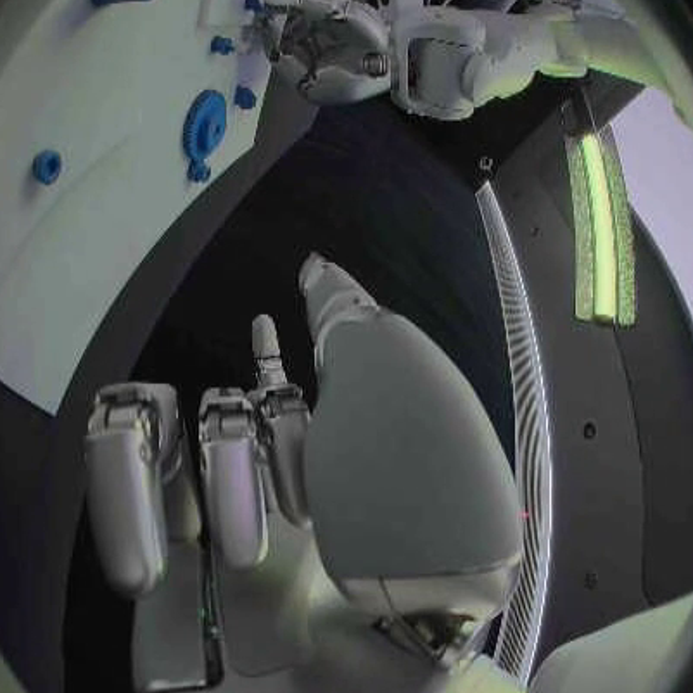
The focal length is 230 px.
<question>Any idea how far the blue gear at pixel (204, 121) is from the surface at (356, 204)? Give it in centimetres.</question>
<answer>98.3 cm</answer>
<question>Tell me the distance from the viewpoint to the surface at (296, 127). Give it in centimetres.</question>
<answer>48.7 cm</answer>
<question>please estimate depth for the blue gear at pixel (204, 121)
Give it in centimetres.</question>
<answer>15.7 cm</answer>
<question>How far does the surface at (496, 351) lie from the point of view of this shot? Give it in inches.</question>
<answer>49.7 in</answer>
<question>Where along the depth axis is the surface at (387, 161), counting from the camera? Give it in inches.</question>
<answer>54.9 in</answer>
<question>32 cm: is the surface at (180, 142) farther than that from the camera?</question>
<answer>no</answer>
